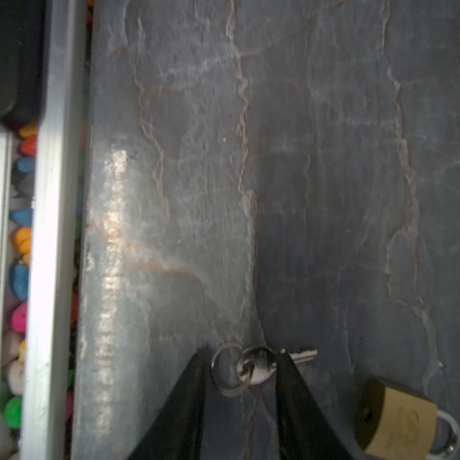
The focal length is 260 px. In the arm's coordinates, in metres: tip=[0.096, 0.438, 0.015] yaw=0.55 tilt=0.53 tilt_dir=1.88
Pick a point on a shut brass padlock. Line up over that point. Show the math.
Shut brass padlock: pixel (396, 424)
Where the gripper would land: (234, 361)
Error right in the image ≈ 0.060 m
Error up in the image ≈ -0.021 m
Image right, in the arm's axes = (cos(yaw), sin(yaw)) = (cos(0.55), sin(0.55)) = (0.853, 0.523)
Image up, in the arm's axes = (-sin(yaw), cos(yaw)) = (-0.523, 0.853)
Move = error right × image right + error up × image up = 0.060 × (0.853, 0.523) + (-0.021) × (-0.523, 0.853) = (0.062, 0.013) m
Goal = tip + move = (0.096, 0.438) + (0.062, 0.013) = (0.158, 0.451) m
Distance to move = √(0.062² + 0.013²) = 0.063 m
Lined up already (within 0.02 m)? 0.063 ≥ 0.02, so no
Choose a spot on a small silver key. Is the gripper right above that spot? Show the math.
Small silver key: pixel (259, 368)
Where the gripper would land: (234, 361)
Error right in the image ≈ 0.010 m
Error up in the image ≈ -0.004 m
Image right, in the arm's axes = (cos(yaw), sin(yaw)) = (cos(0.55), sin(0.55)) = (0.853, 0.523)
Image up, in the arm's axes = (-sin(yaw), cos(yaw)) = (-0.523, 0.853)
Move = error right × image right + error up × image up = 0.010 × (0.853, 0.523) + (-0.004) × (-0.523, 0.853) = (0.011, 0.002) m
Goal = tip + move = (0.096, 0.438) + (0.011, 0.002) = (0.107, 0.440) m
Distance to move = √(0.011² + 0.002²) = 0.011 m
Lined up (within 0.02 m)? 0.011 < 0.02, so yes
